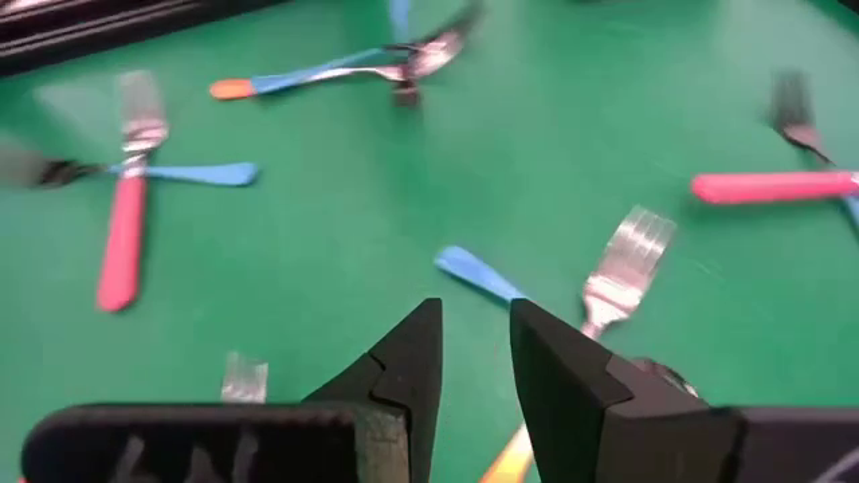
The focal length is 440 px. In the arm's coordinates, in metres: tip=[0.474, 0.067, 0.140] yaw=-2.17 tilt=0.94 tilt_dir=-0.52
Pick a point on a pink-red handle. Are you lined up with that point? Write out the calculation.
Pink-red handle: pixel (117, 283)
Going straight down, the gripper lands at: (485, 421)
Gap right in the image ~ -0.224 m
Gap up in the image ~ 0.081 m
Image right, in the arm's axes = (cos(yaw), sin(yaw)) = (cos(-2.17), sin(-2.17)) = (-0.564, -0.826)
Image up, in the arm's axes = (-sin(yaw), cos(yaw)) = (0.826, -0.564)
Move = gap right * image right + gap up * image up = -0.224 * (-0.564, -0.826) + 0.081 * (0.826, -0.564) = (0.193, 0.139) m
Target = tip + move = (0.474, 0.067) + (0.193, 0.139) = (0.667, 0.206) m
Length of the move = sqrt(0.193**2 + 0.139**2) = 0.238 m
Lined up (within 0.02 m)? 0.238 >= 0.02, so no
